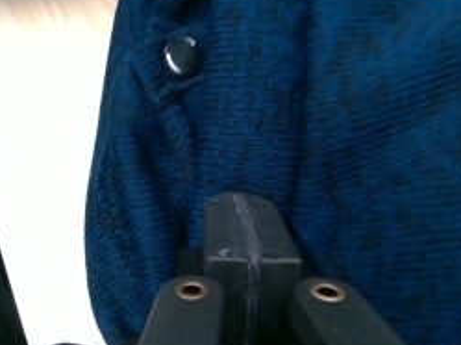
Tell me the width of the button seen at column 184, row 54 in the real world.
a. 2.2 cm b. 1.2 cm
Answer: b
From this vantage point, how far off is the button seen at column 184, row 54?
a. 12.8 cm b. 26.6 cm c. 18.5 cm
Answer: a
